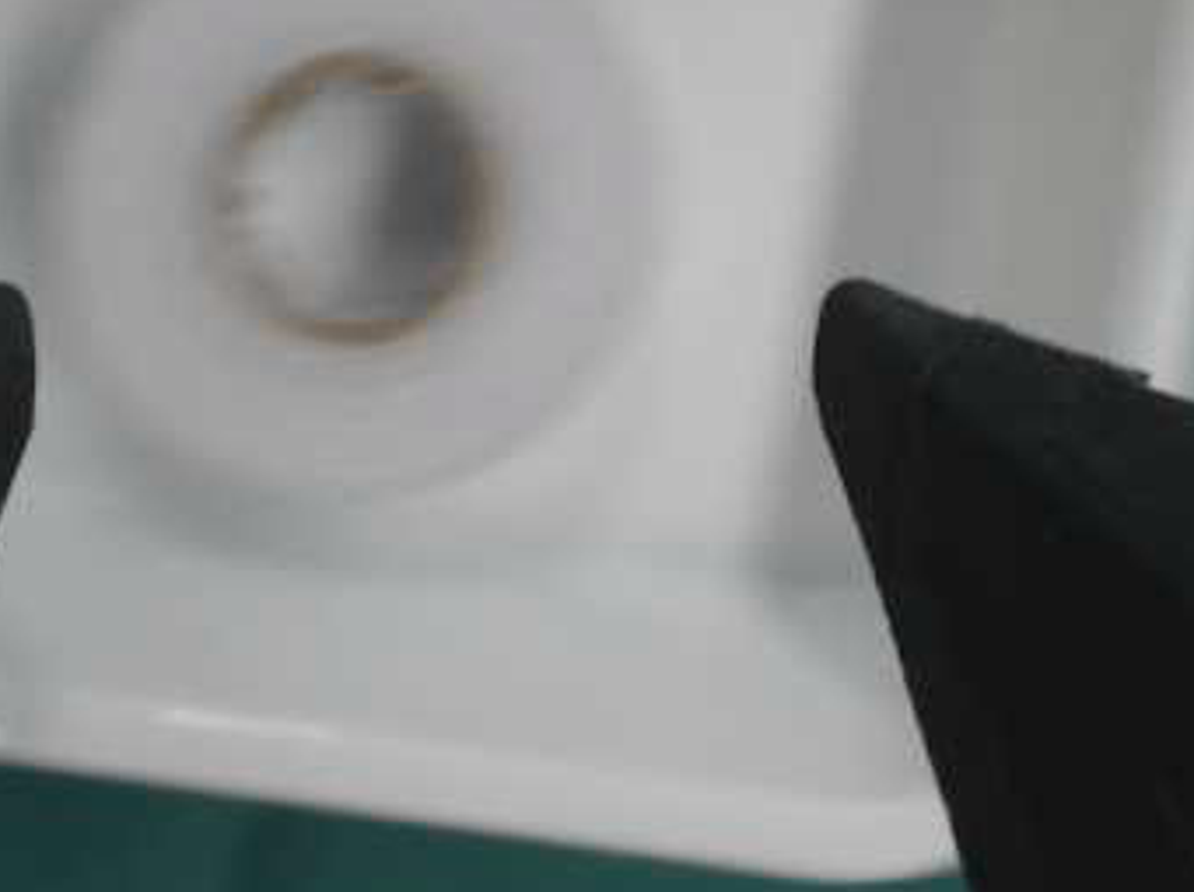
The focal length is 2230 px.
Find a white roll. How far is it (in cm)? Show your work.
Position in the image: (306, 358)
Edges: (54, 192), (649, 192)
Apparent span = 649 - 54 = 595 px
Actual span ≈ 7.5 cm
Depth = focal length × actual span / apparent span = 2230 × 7.5 / 595 = 28.1 cm
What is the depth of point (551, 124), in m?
0.28
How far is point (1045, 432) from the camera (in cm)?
12.2
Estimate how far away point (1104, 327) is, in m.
0.26
